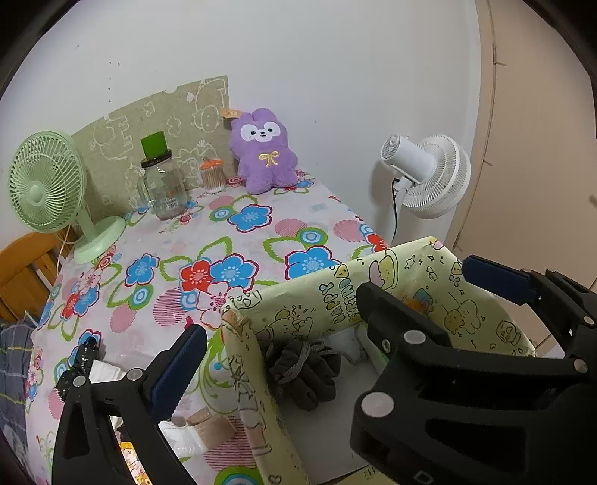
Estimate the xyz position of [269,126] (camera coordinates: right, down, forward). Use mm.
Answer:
(-72, -304, 453)

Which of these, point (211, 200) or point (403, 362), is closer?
point (403, 362)

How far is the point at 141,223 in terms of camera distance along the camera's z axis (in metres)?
0.435

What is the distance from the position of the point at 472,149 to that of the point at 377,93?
0.622m

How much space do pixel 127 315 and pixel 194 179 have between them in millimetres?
406

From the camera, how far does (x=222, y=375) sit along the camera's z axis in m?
0.200

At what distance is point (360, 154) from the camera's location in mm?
672

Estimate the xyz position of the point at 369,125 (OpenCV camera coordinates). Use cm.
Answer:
(21.8, -42.6, 61.3)

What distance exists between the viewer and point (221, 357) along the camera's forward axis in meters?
0.216

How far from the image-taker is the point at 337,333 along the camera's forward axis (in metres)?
0.211

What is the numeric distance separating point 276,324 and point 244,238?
218 mm

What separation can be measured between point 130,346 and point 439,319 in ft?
1.158

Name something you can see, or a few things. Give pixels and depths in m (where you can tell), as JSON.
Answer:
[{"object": "yellow-green cartoon-print box", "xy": [328, 294], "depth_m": 0.170}, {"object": "flowered tablecloth", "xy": [243, 231], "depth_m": 0.376}, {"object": "cotton-swab pot", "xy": [212, 175], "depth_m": 0.472}, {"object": "purple plush animal", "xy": [263, 153], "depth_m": 0.443}, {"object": "green desk fan", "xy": [48, 186]}, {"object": "glass jar", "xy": [163, 186]}]

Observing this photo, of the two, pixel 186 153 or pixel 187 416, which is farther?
pixel 186 153

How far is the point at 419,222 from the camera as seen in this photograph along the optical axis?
1027 millimetres

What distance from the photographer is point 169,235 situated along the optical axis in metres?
0.383

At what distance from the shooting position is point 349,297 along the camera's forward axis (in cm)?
18.5

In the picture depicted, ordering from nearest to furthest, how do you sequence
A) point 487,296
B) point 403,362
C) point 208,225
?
point 403,362 → point 487,296 → point 208,225
